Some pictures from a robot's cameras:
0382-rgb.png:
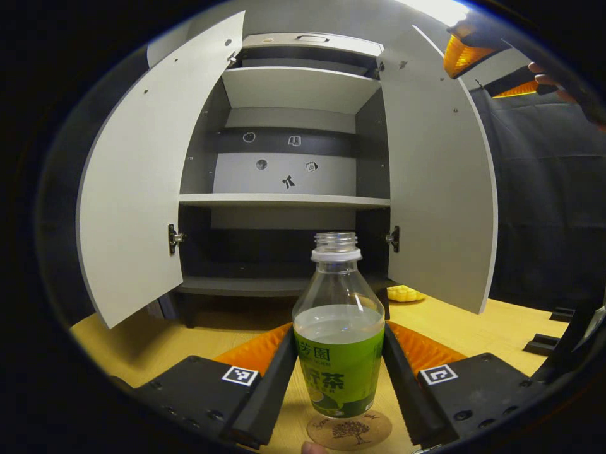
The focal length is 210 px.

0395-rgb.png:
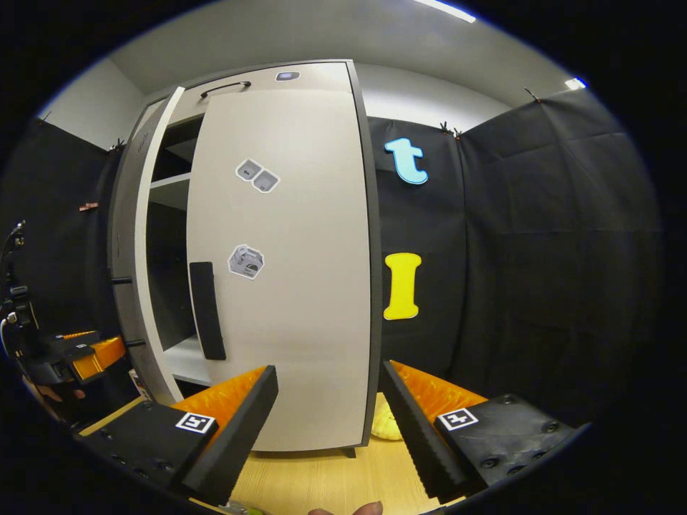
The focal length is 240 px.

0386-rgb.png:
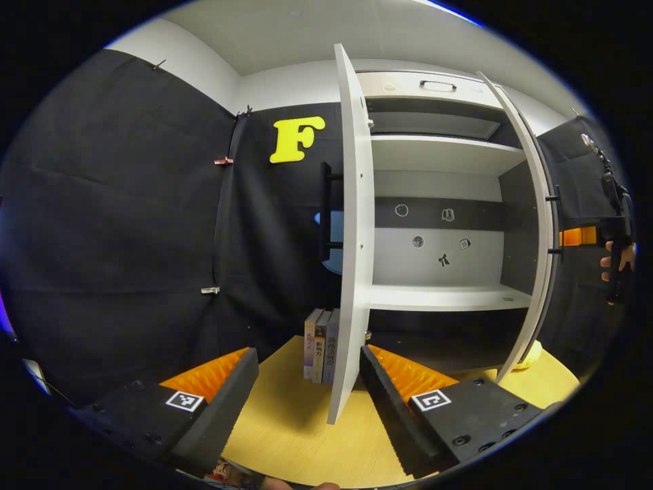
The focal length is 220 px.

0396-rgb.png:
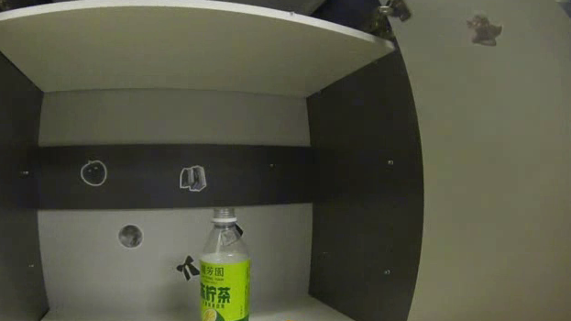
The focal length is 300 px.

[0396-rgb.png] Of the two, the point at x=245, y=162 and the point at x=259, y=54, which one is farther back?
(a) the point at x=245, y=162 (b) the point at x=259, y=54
(a) the point at x=245, y=162
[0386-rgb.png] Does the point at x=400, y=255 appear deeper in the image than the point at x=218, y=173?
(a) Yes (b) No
(b) No
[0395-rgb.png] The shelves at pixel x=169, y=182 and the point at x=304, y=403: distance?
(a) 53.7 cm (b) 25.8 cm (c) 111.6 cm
(a) 53.7 cm
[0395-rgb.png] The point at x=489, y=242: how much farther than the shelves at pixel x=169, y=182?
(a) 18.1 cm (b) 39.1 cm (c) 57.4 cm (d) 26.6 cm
(c) 57.4 cm
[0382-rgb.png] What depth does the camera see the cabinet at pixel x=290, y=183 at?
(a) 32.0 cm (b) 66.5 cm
(b) 66.5 cm
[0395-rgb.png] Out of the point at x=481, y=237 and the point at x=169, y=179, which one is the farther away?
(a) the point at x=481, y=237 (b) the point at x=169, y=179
(a) the point at x=481, y=237
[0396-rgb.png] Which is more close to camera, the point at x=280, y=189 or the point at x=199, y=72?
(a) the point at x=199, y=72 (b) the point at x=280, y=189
(a) the point at x=199, y=72
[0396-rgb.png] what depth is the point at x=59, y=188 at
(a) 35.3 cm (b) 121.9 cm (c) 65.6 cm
(a) 35.3 cm
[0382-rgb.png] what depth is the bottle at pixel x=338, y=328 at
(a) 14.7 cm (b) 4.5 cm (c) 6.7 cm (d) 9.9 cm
(d) 9.9 cm
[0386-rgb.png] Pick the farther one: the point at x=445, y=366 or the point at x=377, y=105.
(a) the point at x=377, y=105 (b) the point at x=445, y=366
(a) the point at x=377, y=105
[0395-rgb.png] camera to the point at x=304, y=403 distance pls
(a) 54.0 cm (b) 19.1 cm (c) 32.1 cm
(c) 32.1 cm
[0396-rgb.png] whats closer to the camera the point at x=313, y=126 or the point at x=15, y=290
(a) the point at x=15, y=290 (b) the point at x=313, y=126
(a) the point at x=15, y=290
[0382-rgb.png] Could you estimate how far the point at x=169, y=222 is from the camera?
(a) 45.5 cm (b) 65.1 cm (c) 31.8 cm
(c) 31.8 cm
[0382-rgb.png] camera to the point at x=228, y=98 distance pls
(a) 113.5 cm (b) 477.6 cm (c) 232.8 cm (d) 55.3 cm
(d) 55.3 cm
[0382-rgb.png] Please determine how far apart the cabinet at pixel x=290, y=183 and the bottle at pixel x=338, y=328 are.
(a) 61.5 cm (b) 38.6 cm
(a) 61.5 cm
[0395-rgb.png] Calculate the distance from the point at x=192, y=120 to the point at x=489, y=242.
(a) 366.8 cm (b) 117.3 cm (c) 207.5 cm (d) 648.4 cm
(b) 117.3 cm
